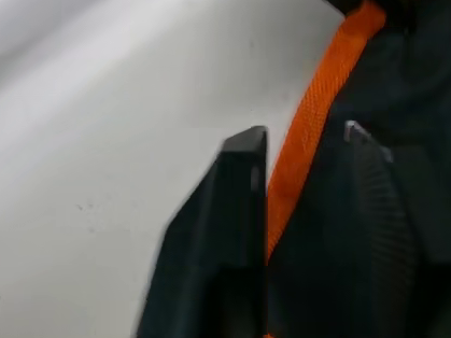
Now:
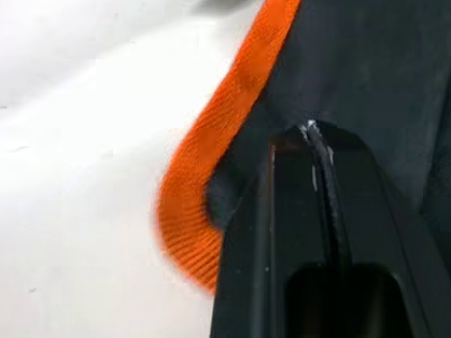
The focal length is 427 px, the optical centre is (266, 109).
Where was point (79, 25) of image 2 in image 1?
[140, 134]
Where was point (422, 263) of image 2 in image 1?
on the gripper
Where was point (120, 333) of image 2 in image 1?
out of view
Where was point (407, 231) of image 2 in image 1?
on the gripper
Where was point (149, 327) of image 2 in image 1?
out of view
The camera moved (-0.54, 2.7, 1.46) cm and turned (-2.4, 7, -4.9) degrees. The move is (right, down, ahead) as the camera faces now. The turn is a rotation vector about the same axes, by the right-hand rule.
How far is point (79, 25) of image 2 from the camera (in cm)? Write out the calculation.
In image 1: (140, 134)
Lens distortion: small
Corrected for the turn = (140, 134) rotated by (2.4, -7, 4.9) degrees = (80, 103)
Shift in y = 103 - 25 = 78 px
Pixels from centre = 103 - 109 = -6 px
Depth = (focal length · move down - pixels from centre · move ahead) / shift = (427 · 2.7 - (-6) · 1.46) / 78 = (1152.9 - (-8.76)) / 78 = 1161.66 / 78 = 14.9 cm
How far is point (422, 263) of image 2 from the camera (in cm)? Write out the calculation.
In image 1: it moves with the camera, so can't triangulate
Depth ≈ 5.8 cm
